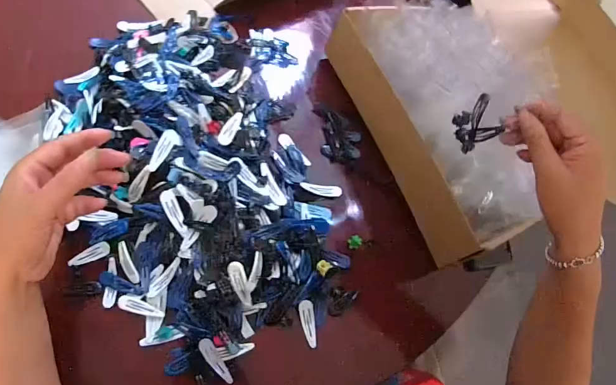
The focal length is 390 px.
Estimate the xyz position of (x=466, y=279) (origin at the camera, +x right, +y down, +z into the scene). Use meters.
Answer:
(0.207, 0.111, 0.463)

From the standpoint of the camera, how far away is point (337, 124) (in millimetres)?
467

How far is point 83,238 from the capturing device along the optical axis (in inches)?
12.88

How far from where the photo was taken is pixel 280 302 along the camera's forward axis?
0.360m

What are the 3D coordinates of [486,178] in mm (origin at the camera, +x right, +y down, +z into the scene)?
(202, -17, 404)

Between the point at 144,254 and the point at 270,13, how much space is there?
365mm

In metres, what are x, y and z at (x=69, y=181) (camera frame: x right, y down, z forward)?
(-0.165, -0.009, 0.232)

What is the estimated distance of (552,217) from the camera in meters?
0.256

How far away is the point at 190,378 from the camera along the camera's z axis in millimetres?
320

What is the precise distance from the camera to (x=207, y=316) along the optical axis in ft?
1.079

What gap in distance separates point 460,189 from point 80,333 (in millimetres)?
426

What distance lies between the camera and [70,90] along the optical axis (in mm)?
380

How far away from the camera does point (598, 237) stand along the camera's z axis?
0.248 m

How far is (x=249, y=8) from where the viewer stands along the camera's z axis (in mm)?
489
